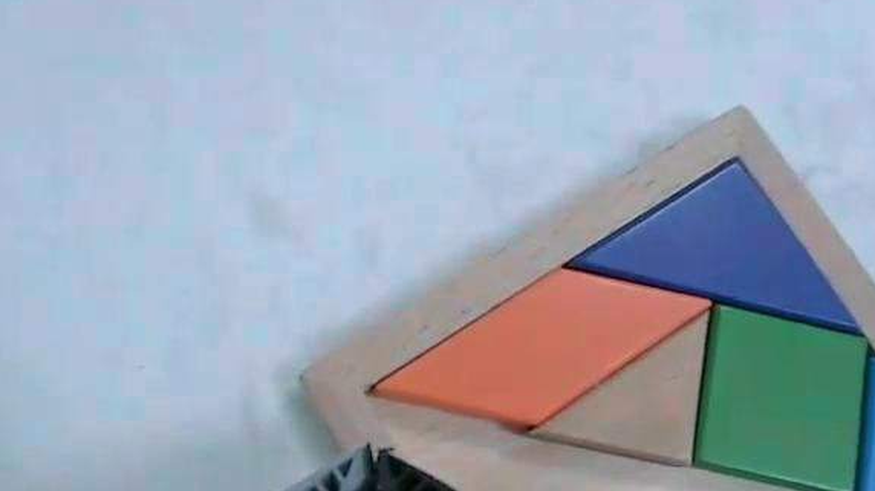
(1) Estimate the true distance between the green square near [780, 398] and the blue triangle near [721, 248]. Answer in cm. Return JSON.
Solution: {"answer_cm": 3.4}
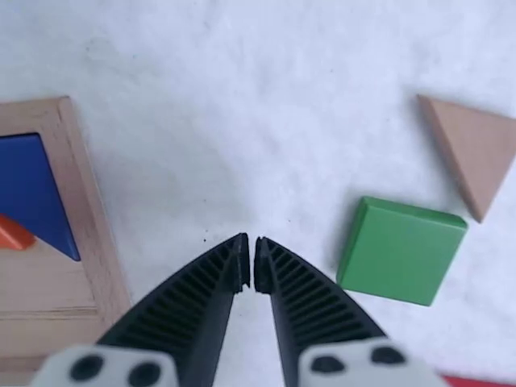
(2) Estimate the true distance between the green square near [401, 251] and the tan triangle near [476, 149]. Answer in cm. Return JSON.
Solution: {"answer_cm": 4.1}
